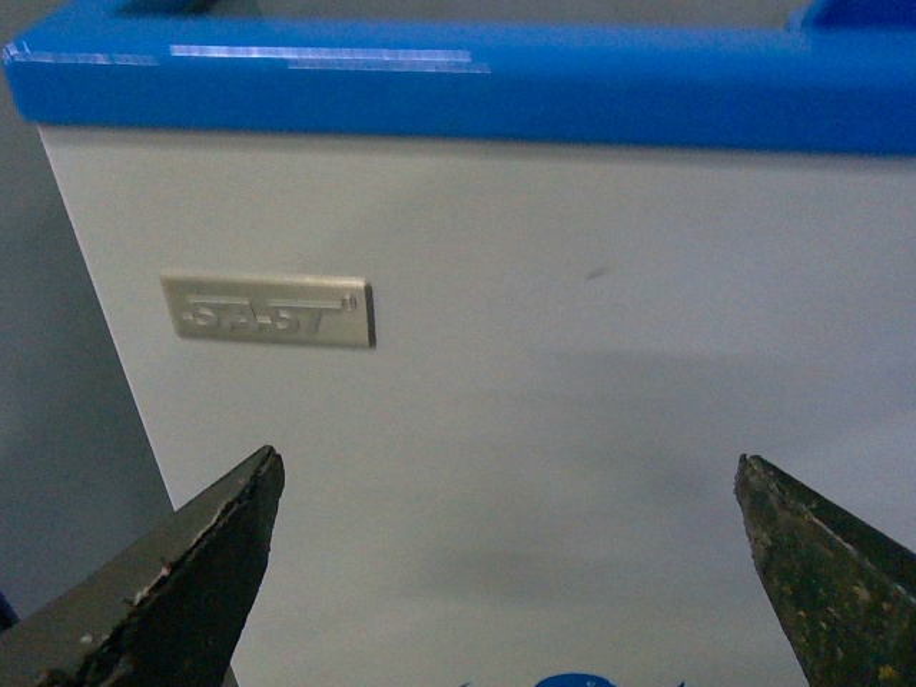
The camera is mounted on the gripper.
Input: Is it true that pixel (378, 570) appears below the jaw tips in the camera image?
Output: yes
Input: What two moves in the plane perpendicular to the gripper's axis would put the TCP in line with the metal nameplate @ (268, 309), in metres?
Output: left: 0.080m; down: 0.024m
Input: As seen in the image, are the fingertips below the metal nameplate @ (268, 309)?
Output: yes
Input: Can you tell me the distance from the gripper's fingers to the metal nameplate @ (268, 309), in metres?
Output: 0.144m
